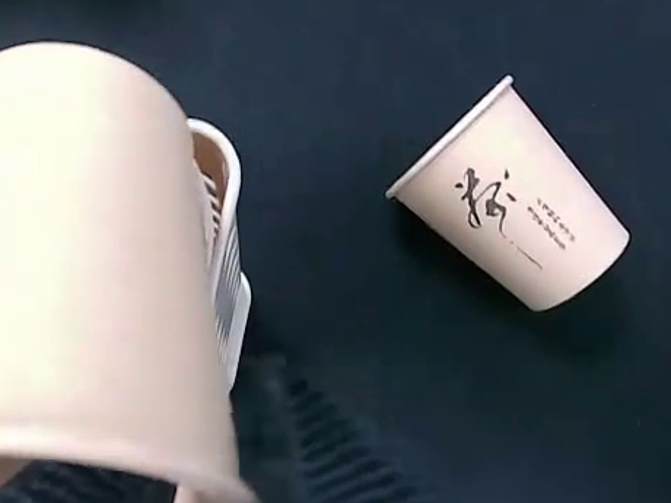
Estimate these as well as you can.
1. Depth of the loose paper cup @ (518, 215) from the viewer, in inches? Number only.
10.3
